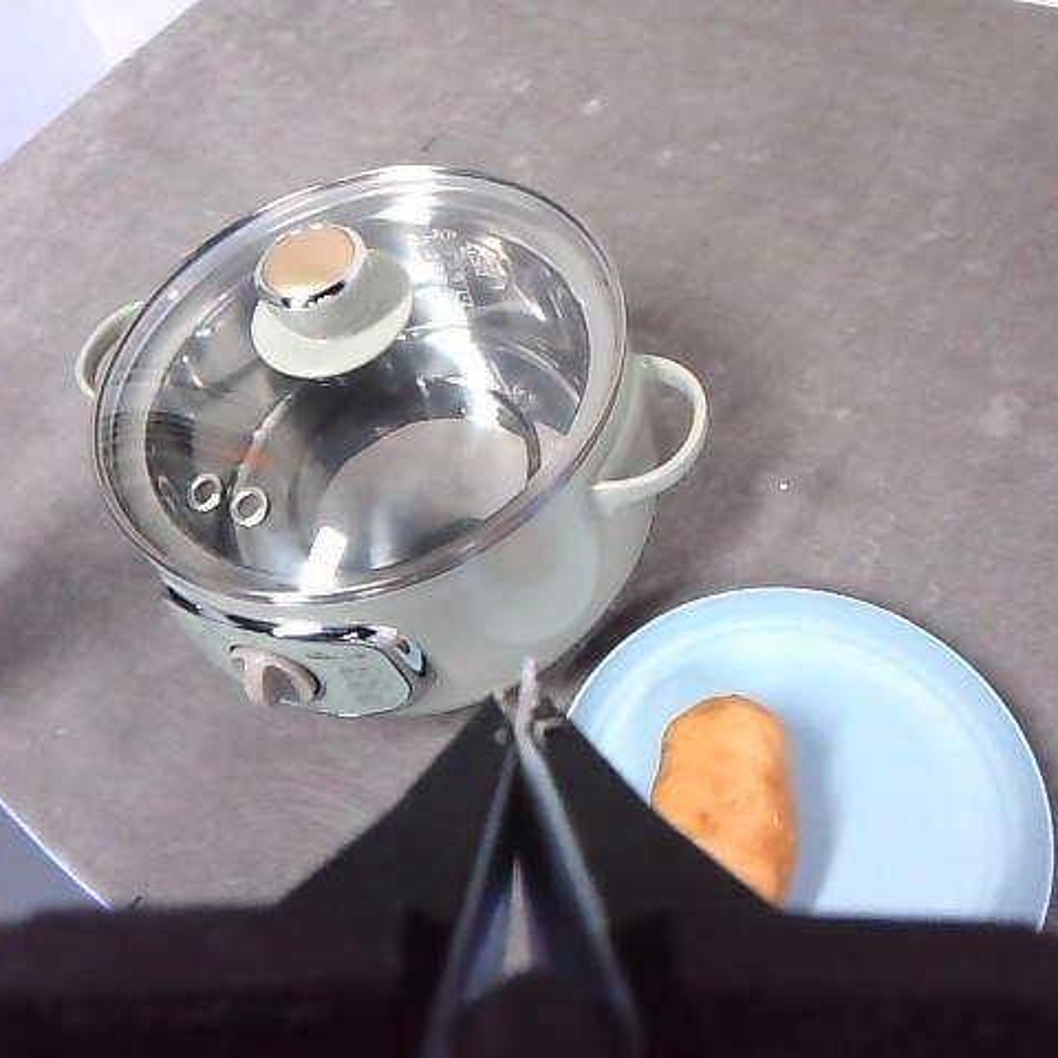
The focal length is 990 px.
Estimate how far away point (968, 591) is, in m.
0.468
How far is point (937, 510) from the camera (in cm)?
49.3
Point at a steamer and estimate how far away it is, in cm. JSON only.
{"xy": [560, 578], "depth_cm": 42.5}
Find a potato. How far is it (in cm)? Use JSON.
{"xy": [728, 790], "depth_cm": 38.7}
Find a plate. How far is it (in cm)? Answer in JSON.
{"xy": [913, 739], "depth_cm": 43.2}
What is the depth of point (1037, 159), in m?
0.596
